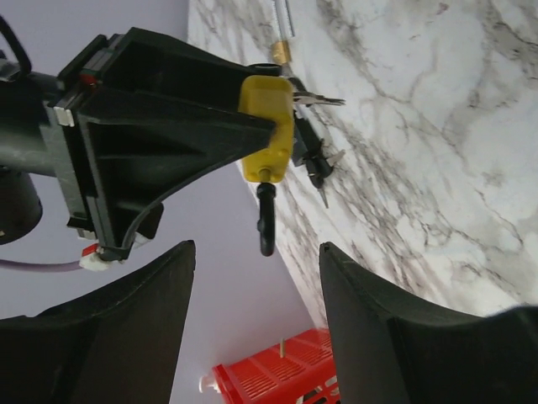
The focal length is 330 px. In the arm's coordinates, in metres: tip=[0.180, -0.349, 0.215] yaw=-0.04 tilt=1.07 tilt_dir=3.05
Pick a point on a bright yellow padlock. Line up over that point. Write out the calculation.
Bright yellow padlock: pixel (266, 98)
Going straight down, the gripper lands at: (527, 125)
Error right in the image ~ -0.052 m
Error up in the image ~ 0.038 m
Image right, in the arm's axes = (cos(yaw), sin(yaw)) = (cos(-0.04), sin(-0.04)) = (0.999, -0.040)
Image up, in the arm's axes = (-sin(yaw), cos(yaw)) = (0.040, 0.999)
Move = error right * image right + error up * image up = -0.052 * (0.999, -0.040) + 0.038 * (0.040, 0.999) = (-0.050, 0.040) m
New position = tip + move = (0.180, -0.349) + (-0.050, 0.040) = (0.130, -0.309) m
Length of the move = sqrt((-0.050)**2 + 0.040**2) = 0.064 m
Lined up to begin with (within 0.02 m)? 0.064 >= 0.02, so no
